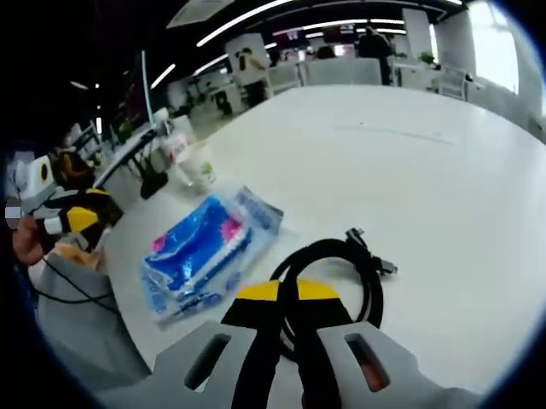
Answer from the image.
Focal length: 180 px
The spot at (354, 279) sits 14.7 cm from the camera.
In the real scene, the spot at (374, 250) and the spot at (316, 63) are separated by 109.9 cm, point to point.
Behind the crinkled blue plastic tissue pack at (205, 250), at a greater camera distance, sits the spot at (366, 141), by 11.2 cm.
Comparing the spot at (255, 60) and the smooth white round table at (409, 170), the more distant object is the spot at (255, 60).
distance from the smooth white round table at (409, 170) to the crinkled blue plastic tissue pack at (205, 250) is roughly 30.7 cm
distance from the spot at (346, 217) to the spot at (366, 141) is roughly 19.1 cm
